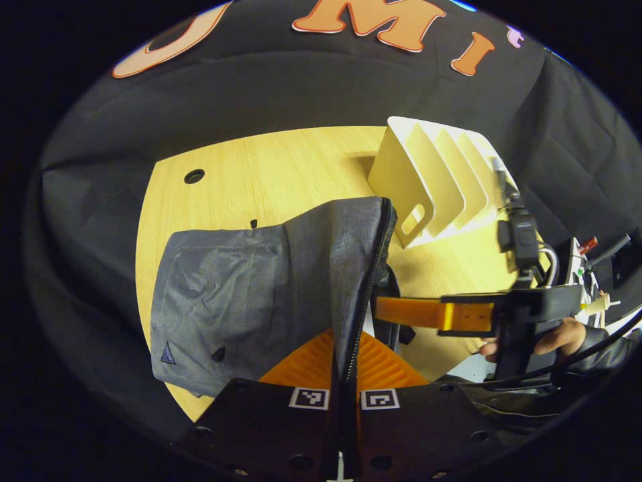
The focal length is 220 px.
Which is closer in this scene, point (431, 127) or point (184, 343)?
point (184, 343)

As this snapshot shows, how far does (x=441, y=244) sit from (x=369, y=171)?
28.1 cm

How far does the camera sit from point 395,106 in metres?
0.59

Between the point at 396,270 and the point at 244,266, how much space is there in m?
0.28

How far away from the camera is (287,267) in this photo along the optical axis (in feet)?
1.06

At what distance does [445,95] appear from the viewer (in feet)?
1.60

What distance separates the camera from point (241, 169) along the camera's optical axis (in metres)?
0.48

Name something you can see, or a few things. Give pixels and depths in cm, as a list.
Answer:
- light wooden table (276, 167): 49.5 cm

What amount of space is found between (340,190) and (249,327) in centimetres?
37.3

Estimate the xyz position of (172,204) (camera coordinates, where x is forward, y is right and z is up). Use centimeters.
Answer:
(40.4, -34.9, 9.7)

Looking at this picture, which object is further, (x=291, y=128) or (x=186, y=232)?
(x=291, y=128)

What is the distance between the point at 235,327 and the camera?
27.0 centimetres

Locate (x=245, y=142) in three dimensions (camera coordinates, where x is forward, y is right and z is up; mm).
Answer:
(541, -230, 327)

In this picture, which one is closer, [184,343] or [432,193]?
[184,343]

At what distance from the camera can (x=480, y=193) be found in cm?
36.3

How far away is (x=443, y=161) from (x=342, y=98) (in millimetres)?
402

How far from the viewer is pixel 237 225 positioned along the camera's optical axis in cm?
39.7

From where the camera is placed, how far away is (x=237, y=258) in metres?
0.33
